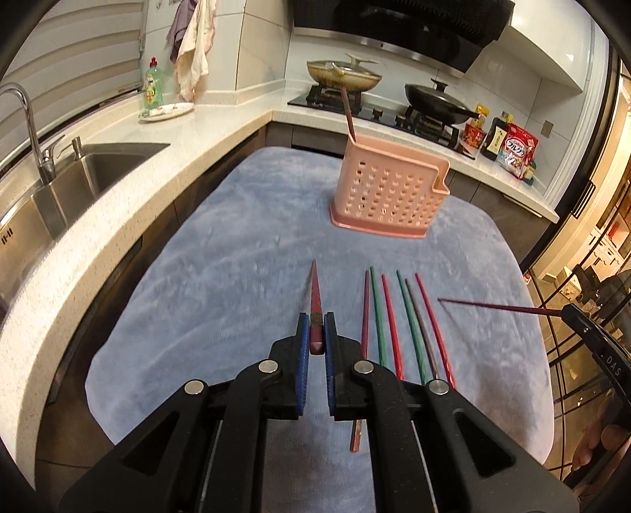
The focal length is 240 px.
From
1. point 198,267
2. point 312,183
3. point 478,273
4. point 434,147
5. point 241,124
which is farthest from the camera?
point 434,147

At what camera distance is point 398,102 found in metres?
1.072

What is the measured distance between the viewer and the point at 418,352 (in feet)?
0.883

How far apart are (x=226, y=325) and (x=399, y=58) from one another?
4.521 feet

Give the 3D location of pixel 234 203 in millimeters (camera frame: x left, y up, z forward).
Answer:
(143, 91, 402)

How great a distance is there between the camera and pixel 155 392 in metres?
0.180

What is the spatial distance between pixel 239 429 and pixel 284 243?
319 millimetres

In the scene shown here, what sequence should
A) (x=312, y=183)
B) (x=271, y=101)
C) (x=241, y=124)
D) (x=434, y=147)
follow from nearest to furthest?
(x=312, y=183)
(x=241, y=124)
(x=434, y=147)
(x=271, y=101)

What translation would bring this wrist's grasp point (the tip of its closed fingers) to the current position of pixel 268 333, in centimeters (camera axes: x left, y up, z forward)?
(5.3, -5.2, 12.8)

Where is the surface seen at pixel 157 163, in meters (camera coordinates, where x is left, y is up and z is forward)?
(0.300, 0.175, 0.365)

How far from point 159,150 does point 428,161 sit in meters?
0.537

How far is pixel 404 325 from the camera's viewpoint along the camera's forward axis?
296 millimetres

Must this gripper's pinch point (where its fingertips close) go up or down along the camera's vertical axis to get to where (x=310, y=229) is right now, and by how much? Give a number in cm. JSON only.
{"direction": "up", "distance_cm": 7.7}

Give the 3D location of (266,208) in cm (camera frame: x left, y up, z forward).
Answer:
(8.5, 8.1, 40.6)

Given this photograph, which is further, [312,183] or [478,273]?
[312,183]

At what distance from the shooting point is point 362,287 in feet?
1.076

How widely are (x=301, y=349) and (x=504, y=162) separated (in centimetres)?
132.2

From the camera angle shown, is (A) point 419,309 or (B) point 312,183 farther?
(B) point 312,183

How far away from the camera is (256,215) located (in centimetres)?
39.0

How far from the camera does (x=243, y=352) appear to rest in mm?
237

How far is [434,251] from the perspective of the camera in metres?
0.412

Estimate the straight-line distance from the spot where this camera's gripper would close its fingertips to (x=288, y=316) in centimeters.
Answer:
15.6

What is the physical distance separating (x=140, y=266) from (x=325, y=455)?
35.9cm

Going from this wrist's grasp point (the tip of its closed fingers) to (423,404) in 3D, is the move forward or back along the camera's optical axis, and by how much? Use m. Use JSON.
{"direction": "back", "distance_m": 0.072}

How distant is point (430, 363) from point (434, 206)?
0.260 m

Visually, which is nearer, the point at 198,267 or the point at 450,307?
the point at 198,267

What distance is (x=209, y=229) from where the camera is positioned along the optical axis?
350 mm
